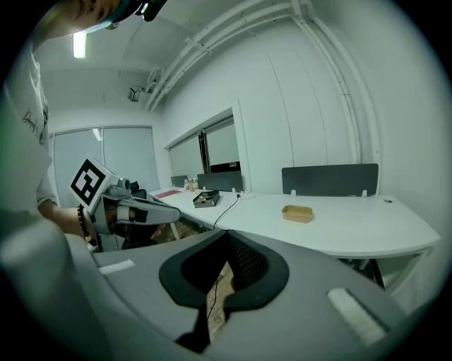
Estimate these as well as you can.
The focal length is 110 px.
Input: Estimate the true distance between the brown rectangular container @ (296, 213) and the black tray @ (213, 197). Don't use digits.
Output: sixty-nine centimetres
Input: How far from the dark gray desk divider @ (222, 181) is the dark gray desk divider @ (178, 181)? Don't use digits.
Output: one hundred thirty centimetres
